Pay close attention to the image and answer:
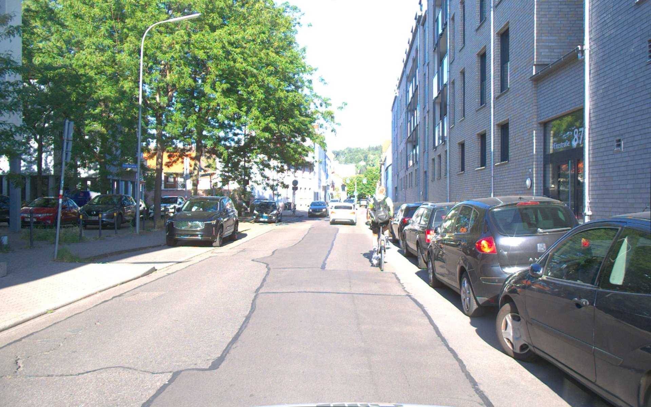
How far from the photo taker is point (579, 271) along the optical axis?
452 centimetres

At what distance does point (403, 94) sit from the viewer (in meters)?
57.3

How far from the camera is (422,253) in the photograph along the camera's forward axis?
12.9 meters

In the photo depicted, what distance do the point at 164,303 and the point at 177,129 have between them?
1734cm

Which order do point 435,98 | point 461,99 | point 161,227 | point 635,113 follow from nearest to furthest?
point 635,113 < point 461,99 < point 161,227 < point 435,98

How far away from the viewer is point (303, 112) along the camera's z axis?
32.4 metres

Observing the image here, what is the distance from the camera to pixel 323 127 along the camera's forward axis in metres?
35.0

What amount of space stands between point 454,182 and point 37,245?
55.7 ft

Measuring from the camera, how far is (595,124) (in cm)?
1129

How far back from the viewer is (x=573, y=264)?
456cm

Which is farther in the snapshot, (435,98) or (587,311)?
(435,98)

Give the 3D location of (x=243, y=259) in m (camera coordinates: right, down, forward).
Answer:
(-2.39, 1.54, 14.90)

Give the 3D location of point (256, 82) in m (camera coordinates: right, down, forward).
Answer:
(-3.50, -5.22, 25.58)

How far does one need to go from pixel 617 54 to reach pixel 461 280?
5628mm

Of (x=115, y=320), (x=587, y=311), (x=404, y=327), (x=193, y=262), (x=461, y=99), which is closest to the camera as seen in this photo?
(x=587, y=311)

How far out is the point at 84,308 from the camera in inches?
328

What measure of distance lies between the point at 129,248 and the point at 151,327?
1098cm

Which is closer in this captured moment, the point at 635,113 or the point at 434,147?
the point at 635,113

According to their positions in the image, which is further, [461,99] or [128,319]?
[461,99]

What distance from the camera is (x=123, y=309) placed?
8.09 meters

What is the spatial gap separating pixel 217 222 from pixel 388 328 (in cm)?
1398

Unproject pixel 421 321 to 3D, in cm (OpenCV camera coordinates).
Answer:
(118, 151, 718)

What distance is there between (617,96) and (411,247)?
6246 millimetres
